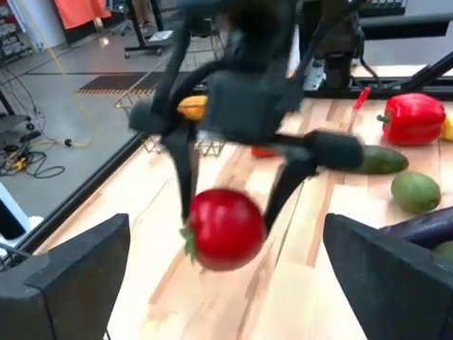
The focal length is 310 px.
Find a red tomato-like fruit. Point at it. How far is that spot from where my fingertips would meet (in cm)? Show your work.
Where the fingertips would meet: at (229, 226), depth ≈ 11.0 cm
Red tomato-like fruit: at (224, 232), depth ≈ 23.5 cm
Forward = object depth - fingertip depth = 23.5 - 11.0 = 12.5 cm
Right of the fingertips ≈ 0.8 cm
Down from the fingertips ≈ 2.7 cm
Total distance = √(forward² + right² + down²) = √(12.5² + 0.8² + 2.7²) = 12.8 cm
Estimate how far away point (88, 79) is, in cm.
397.3
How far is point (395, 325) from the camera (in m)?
0.073
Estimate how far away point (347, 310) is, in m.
0.316
